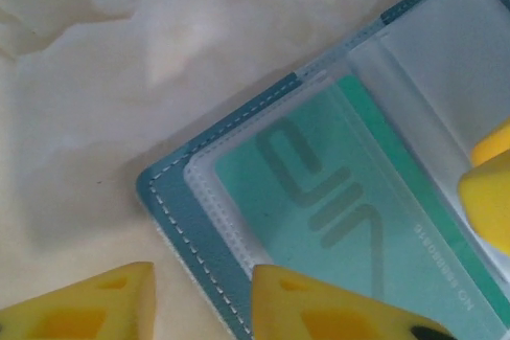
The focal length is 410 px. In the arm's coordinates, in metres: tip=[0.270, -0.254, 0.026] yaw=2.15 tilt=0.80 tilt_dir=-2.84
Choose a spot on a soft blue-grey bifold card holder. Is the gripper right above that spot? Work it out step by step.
Soft blue-grey bifold card holder: pixel (170, 207)
Going straight down, the gripper lands at: (196, 283)
Gap right in the picture ~ -0.007 m
Gap up in the picture ~ 0.017 m
Picture right, in the arm's axes = (cos(yaw), sin(yaw)) = (cos(2.15), sin(2.15)) = (-0.547, 0.837)
Picture up, in the arm's axes = (-sin(yaw), cos(yaw)) = (-0.837, -0.547)
Move = gap right * picture right + gap up * picture up = -0.007 * (-0.547, 0.837) + 0.017 * (-0.837, -0.547) = (-0.010, -0.015) m
New position = tip + move = (0.270, -0.254) + (-0.010, -0.015) = (0.260, -0.269) m
Length of the move = sqrt((-0.010)**2 + (-0.015)**2) = 0.018 m
Lined up (within 0.02 m)? 0.018 < 0.02, so yes
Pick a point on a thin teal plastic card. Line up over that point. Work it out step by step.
Thin teal plastic card: pixel (343, 205)
Going straight down, the gripper lands at: (196, 283)
Gap right in the picture ~ 0.041 m
Gap up in the picture ~ 0.020 m
Picture right, in the arm's axes = (cos(yaw), sin(yaw)) = (cos(2.15), sin(2.15)) = (-0.547, 0.837)
Picture up, in the arm's axes = (-sin(yaw), cos(yaw)) = (-0.837, -0.547)
Move = gap right * picture right + gap up * picture up = 0.041 * (-0.547, 0.837) + 0.020 * (-0.837, -0.547) = (-0.039, 0.023) m
New position = tip + move = (0.270, -0.254) + (-0.039, 0.023) = (0.231, -0.231) m
Length of the move = sqrt((-0.039)**2 + 0.023**2) = 0.045 m
Lined up before the move (within 0.02 m)? 0.045 >= 0.02, so no
